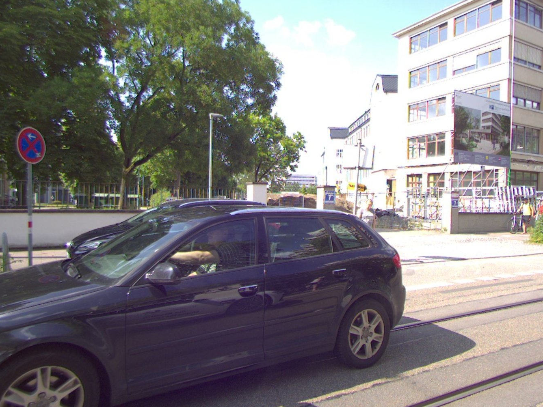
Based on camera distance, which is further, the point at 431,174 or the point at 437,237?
the point at 431,174

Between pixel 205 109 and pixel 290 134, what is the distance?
27435 mm

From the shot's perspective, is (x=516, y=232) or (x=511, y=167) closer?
(x=516, y=232)

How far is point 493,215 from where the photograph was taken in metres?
21.0

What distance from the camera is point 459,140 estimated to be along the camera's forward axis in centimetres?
2041

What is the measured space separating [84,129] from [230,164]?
759 centimetres

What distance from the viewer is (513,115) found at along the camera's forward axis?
37703mm

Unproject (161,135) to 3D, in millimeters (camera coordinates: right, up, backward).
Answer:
(-6114, 3653, -22229)

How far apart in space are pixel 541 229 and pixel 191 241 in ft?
60.4

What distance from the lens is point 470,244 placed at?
14625 mm

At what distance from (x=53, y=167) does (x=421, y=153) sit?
3785 centimetres

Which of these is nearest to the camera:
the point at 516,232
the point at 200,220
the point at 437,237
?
the point at 200,220

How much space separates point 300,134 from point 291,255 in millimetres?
41519

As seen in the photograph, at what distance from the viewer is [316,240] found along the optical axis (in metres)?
4.24

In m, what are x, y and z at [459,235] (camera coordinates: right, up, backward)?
(8.10, -1.30, -17.20)

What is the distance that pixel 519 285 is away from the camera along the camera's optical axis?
709cm

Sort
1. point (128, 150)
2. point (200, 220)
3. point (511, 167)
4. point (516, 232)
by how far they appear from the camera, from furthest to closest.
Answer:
point (511, 167), point (128, 150), point (516, 232), point (200, 220)

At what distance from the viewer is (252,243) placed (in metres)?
3.45

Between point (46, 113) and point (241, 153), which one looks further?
point (241, 153)

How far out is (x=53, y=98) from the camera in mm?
18346

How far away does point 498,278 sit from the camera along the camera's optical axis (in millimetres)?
7726

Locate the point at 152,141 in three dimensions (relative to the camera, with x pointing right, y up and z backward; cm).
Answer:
(-559, 279, -1868)

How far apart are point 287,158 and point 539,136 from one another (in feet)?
83.7
